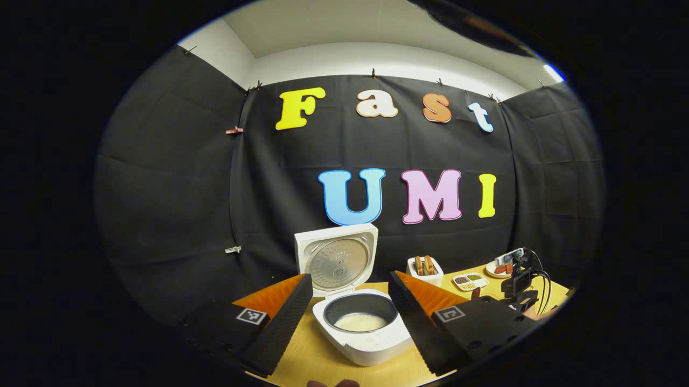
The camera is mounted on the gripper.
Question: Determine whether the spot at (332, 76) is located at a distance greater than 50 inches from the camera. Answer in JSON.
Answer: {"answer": false}

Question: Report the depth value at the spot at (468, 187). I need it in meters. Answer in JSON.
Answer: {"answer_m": 0.803}

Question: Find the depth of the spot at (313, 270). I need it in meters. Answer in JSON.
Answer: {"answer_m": 0.407}

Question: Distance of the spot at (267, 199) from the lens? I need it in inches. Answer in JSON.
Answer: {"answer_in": 33.4}

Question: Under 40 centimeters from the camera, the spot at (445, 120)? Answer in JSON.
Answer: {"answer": false}

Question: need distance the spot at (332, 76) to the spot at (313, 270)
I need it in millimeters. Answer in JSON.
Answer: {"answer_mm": 1186}

